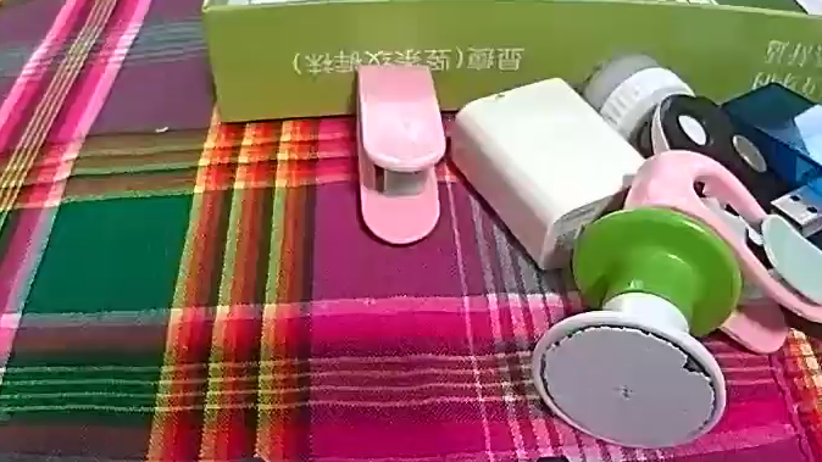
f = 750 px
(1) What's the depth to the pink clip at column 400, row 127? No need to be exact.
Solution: Around 16 centimeters.
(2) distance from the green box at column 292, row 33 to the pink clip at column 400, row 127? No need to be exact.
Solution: About 4 centimeters, straight-line.
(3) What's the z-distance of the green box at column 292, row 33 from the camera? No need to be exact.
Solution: Around 18 centimeters.
